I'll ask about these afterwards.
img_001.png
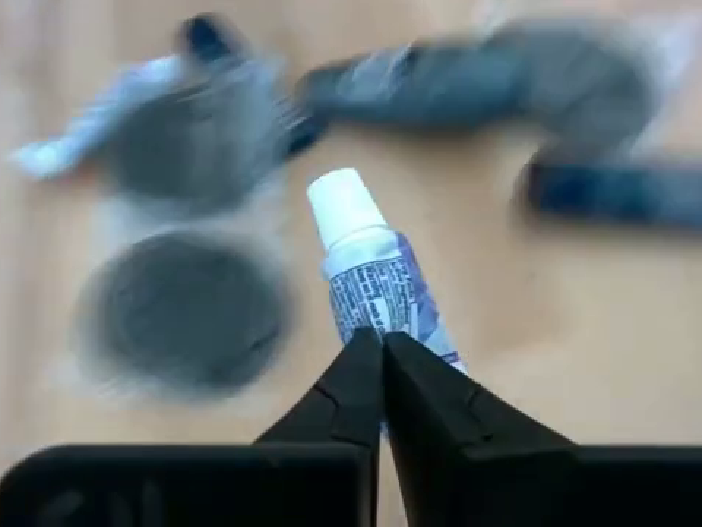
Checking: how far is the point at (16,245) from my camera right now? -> 250 mm.
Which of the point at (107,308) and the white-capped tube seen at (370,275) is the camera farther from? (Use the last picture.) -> The point at (107,308).
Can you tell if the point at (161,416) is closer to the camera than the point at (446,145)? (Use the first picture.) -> Yes.
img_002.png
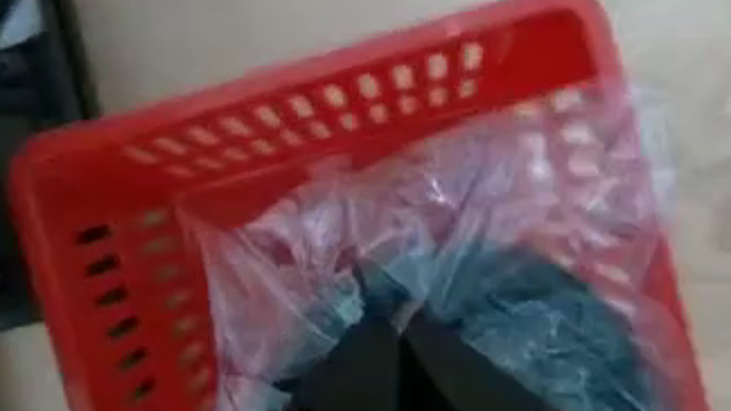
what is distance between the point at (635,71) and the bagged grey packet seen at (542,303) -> 86 mm.
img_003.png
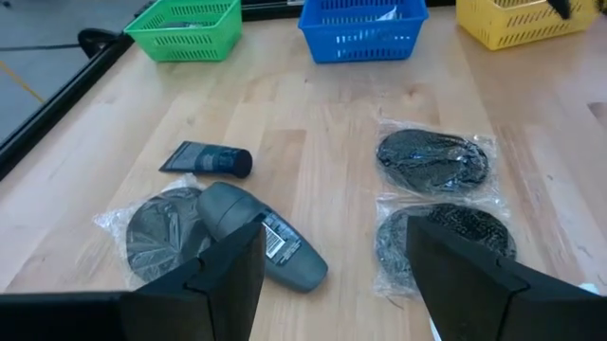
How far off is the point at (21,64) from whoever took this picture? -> 2548 mm.
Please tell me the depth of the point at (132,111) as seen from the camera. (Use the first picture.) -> 263 mm.
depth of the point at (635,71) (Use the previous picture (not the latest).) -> 184 mm.
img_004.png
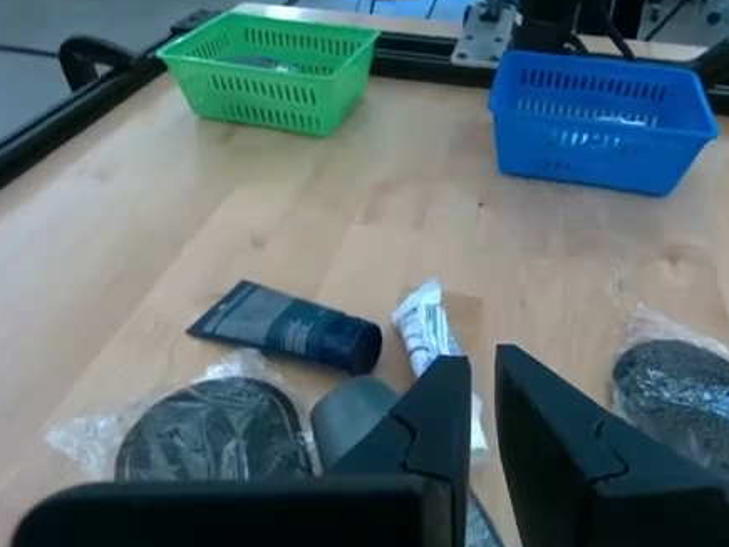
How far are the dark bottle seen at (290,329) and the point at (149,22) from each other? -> 3229 mm.
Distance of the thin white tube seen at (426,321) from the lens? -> 263 mm.
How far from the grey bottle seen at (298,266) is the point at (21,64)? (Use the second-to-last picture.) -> 3475 mm.
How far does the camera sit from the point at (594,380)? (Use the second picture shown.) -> 118 mm.
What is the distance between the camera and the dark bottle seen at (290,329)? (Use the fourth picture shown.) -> 269 mm.
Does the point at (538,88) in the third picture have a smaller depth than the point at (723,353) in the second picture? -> No.
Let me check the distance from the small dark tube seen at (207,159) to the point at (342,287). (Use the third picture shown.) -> 170 mm.
